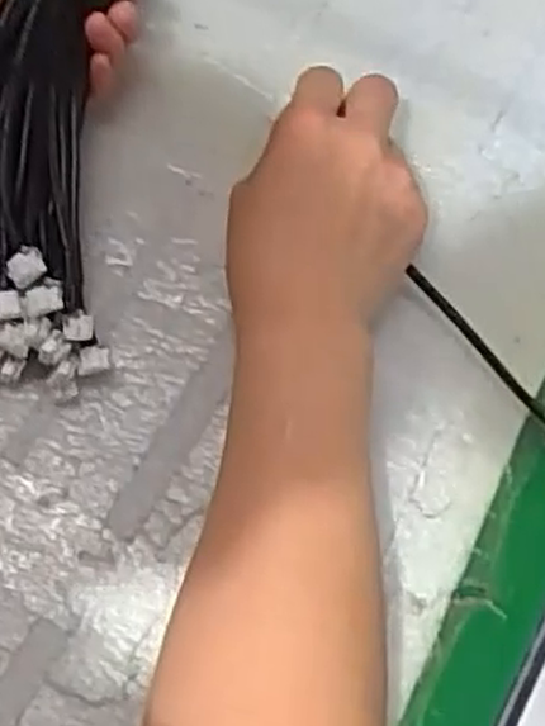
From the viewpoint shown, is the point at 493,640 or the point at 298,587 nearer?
the point at 298,587

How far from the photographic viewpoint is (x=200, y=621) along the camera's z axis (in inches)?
13.30

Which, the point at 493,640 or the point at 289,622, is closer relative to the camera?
the point at 289,622

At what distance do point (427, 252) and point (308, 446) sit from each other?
0.12m

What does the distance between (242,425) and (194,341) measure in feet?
0.21

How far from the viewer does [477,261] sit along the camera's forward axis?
44.8 cm

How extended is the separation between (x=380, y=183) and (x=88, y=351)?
13.3cm

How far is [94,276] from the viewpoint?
16.98 inches

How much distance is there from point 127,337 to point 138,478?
0.200ft

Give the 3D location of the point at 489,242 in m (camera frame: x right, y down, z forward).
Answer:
(0.097, -0.054, 0.456)

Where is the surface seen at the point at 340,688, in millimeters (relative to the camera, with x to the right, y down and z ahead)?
(21, 104, 323)

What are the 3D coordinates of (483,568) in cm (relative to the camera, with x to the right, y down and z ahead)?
(8.3, 8.1, 40.2)

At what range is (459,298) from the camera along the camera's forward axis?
1.409ft

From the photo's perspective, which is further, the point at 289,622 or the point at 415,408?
the point at 415,408

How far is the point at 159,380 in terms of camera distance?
0.42 meters

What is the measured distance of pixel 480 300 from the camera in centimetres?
43.5

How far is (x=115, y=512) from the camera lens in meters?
0.39

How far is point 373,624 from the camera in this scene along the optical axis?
1.110 feet

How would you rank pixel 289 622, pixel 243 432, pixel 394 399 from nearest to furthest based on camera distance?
pixel 289 622 → pixel 243 432 → pixel 394 399

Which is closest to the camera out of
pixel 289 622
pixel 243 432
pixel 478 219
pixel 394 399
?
pixel 289 622

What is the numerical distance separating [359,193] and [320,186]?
1.6 cm

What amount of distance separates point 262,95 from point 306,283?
13.6 cm

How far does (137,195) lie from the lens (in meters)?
0.45
